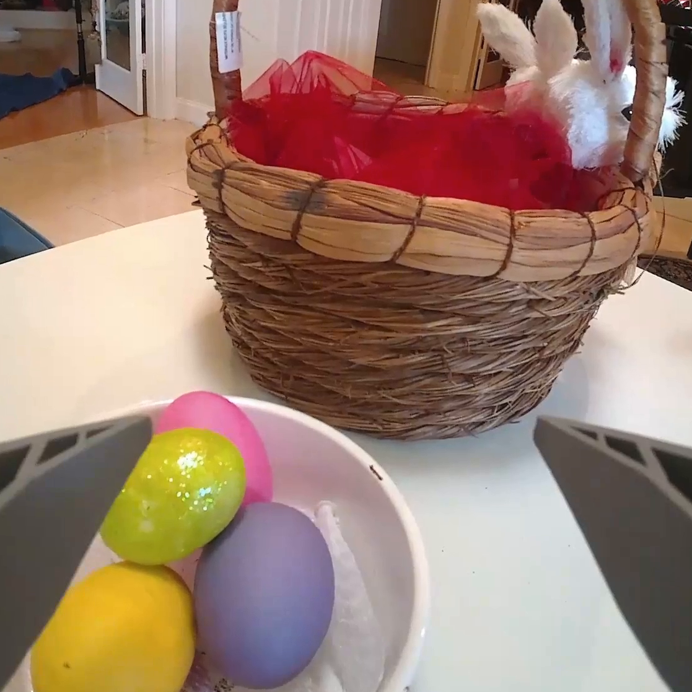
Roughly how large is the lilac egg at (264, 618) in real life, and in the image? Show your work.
True size ~ 5.0 cm
Opposite edges: (264, 502), (264, 687)
Size in pixels = 687 - 502 = 185 px
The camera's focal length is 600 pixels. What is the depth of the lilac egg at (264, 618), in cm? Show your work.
Distance = focal length * true size / size in pixels = 600 * 5.0 / 185 = 16.2 cm
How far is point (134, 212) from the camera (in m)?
2.311
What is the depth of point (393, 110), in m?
0.395
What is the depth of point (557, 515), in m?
0.260
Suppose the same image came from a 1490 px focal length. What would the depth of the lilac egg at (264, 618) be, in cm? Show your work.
Distance = focal length * true size / size in pixels = 1490 * 5.0 / 185 = 40.3 cm
